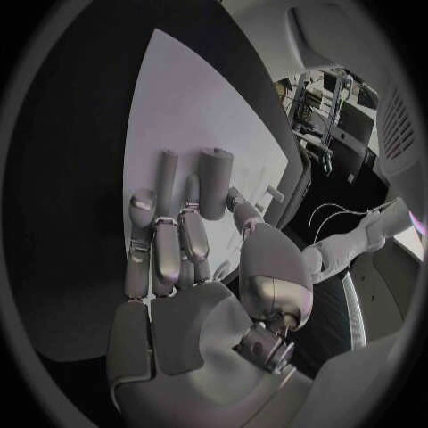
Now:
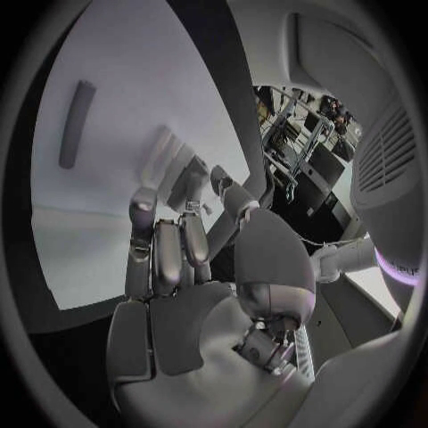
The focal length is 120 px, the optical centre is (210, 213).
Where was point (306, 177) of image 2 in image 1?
[339, 143]
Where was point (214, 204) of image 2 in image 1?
[263, 201]
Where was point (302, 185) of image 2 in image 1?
[338, 152]
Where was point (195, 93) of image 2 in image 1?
[242, 121]
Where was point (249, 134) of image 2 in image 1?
[282, 130]
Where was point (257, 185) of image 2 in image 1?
[295, 170]
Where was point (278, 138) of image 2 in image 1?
[302, 111]
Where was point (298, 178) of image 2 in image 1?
[332, 146]
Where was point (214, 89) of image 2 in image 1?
[253, 111]
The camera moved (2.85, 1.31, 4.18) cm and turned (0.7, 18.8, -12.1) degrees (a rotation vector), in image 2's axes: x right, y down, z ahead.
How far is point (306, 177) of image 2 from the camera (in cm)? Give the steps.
In image 1: (339, 143)
Lens distortion: too large to triangulate
Depth by eye ≈ 94.6 cm
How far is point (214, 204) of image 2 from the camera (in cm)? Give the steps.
In image 1: (263, 201)
Lens distortion: small
Without the rotation = (263, 201) rotated by (-0.7, -18.8, 12.1) degrees = (222, 210)
Parallax in x = 222 - 214 = 8 px, too small to triangulate
Depth by eye ≈ 27.9 cm
